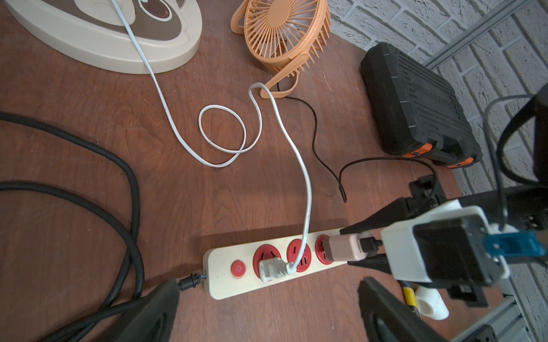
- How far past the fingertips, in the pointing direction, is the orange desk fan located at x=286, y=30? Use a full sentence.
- Along the gripper's pointing direction, the orange desk fan located at x=286, y=30 lies ahead of the fingertips by 274 mm.
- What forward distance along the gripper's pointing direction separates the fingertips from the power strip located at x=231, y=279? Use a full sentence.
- The forward distance from the fingertips along the tool axis to the power strip located at x=231, y=279 is 65 mm.
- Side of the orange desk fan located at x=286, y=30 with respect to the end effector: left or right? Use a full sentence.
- Relative to the gripper, the orange desk fan located at x=286, y=30 is on the right.
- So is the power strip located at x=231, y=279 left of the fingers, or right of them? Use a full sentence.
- Relative to the gripper, the power strip located at x=231, y=279 is on the left.
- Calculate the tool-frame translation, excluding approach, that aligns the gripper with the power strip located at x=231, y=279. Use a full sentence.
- The in-plane displacement from the gripper axis to the power strip located at x=231, y=279 amounts to 39 mm left and 86 mm down.
